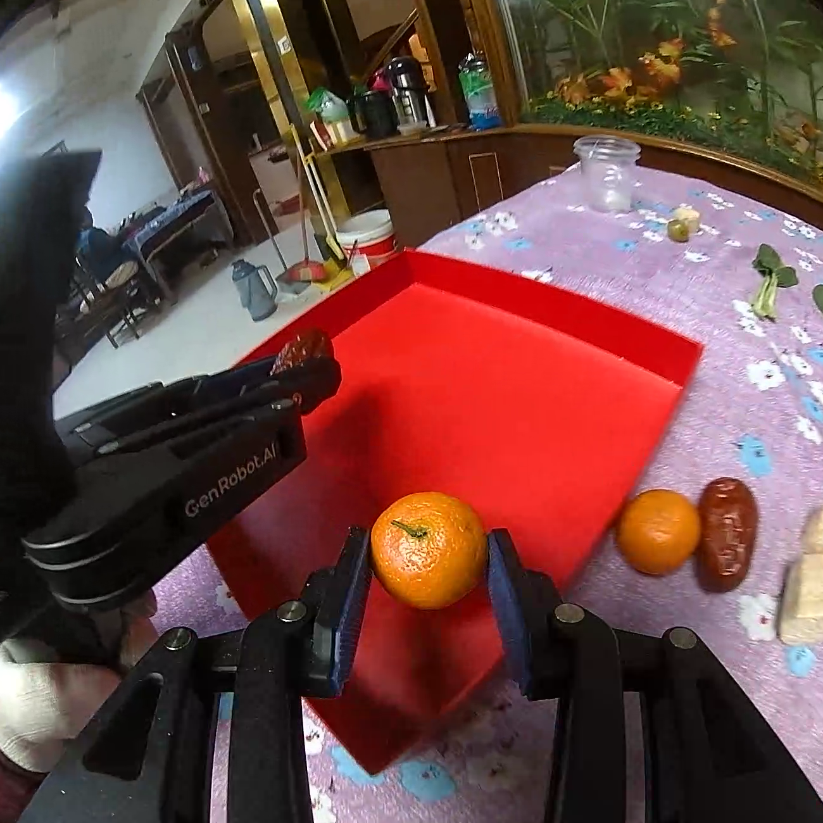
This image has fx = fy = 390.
Prompt: If your gaze crosses the photo side to side and lands on the date at 728,509 earlier than the orange at 429,541, which edge is it heading toward, right or left?
Response: left

Prompt: Reading this image like a line of Arabic text, which would you reach first, the date at 728,509 or the orange at 429,541?
Response: the date

